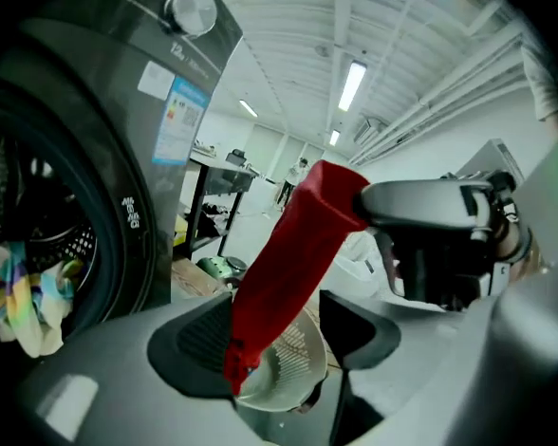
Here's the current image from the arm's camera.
depth at the spot at pixel (352, 242) (m) = 2.05
the spot at pixel (213, 168) z distance from camera (m) = 0.58
the spot at pixel (372, 102) depth (from camera) (m) = 1.75
the spot at pixel (372, 101) observed depth (m) = 1.71
the spot at pixel (394, 172) observed depth (m) = 2.05
distance camera to the spot at pixel (272, 93) (m) = 2.81
